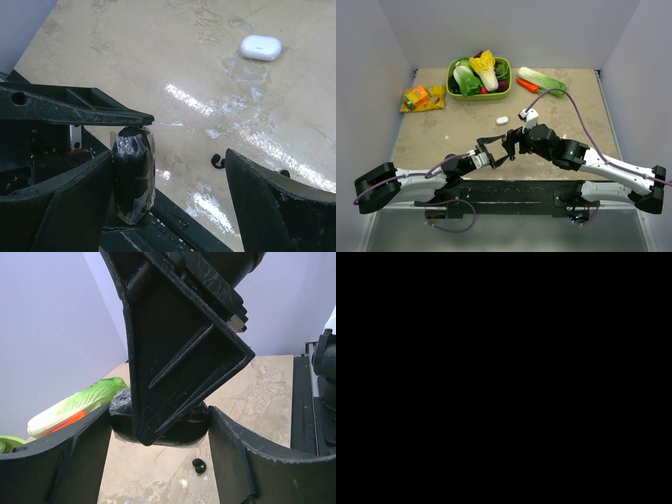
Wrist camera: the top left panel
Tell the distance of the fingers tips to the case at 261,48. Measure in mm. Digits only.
292

